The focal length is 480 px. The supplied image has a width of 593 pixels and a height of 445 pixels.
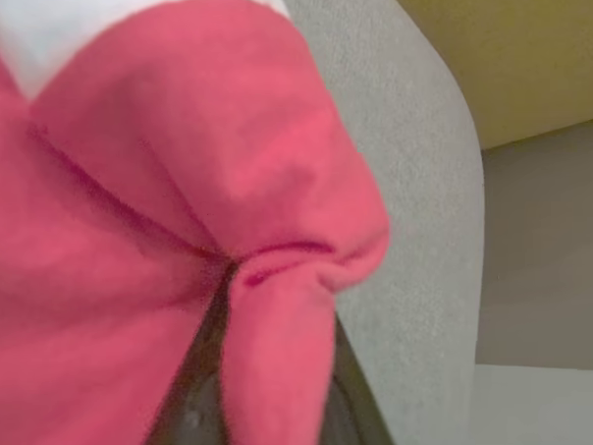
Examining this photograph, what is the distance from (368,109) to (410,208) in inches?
2.24

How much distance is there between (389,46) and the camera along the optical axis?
11.69 inches

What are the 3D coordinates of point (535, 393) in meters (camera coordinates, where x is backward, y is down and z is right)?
(-0.707, 0.245, 0.341)

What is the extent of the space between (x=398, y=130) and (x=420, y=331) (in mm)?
110

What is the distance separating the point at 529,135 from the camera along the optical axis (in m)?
0.522

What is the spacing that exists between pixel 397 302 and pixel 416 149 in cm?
9.7

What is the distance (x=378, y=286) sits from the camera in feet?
0.738

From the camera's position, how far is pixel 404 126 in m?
0.283

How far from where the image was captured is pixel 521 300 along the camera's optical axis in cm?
51.0

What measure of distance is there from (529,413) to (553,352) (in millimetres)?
143

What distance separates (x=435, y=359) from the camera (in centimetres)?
25.3

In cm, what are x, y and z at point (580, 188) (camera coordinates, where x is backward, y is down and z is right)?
(-51.4, -3.5, 29.1)

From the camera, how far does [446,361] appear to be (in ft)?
0.855

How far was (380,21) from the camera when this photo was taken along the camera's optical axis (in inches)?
11.81

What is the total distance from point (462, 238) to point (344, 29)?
144 millimetres

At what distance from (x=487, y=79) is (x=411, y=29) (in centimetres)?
16.8

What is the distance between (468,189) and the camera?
33.4 centimetres

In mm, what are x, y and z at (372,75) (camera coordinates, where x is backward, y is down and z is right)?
(-269, -80, 41)
